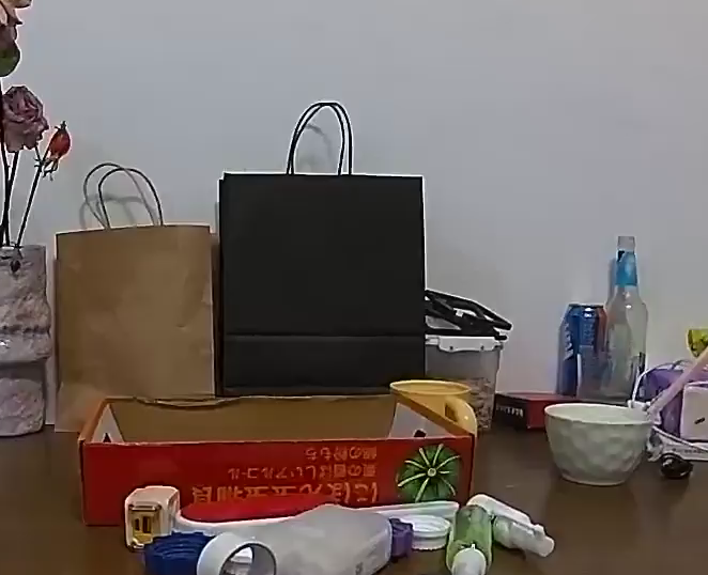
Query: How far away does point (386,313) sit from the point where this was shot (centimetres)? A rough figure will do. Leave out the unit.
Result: 101
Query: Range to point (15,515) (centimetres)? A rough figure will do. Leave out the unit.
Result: 62
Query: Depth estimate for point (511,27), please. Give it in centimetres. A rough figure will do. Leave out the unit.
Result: 116
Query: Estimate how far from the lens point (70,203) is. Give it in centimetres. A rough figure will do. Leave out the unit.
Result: 104
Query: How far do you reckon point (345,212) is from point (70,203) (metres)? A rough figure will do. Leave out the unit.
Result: 0.38
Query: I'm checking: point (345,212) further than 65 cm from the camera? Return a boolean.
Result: true
